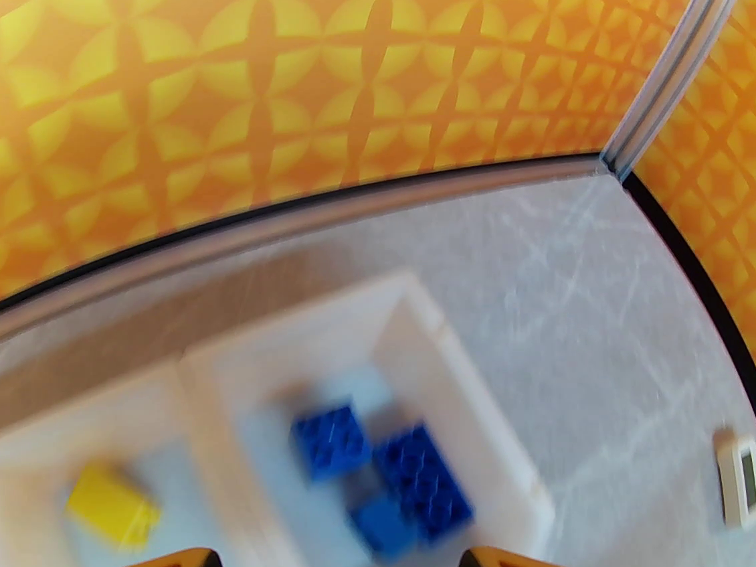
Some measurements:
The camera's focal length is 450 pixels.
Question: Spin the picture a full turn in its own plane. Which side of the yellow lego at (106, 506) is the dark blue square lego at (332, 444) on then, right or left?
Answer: Right

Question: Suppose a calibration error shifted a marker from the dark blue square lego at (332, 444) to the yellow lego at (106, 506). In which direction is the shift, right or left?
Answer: Left

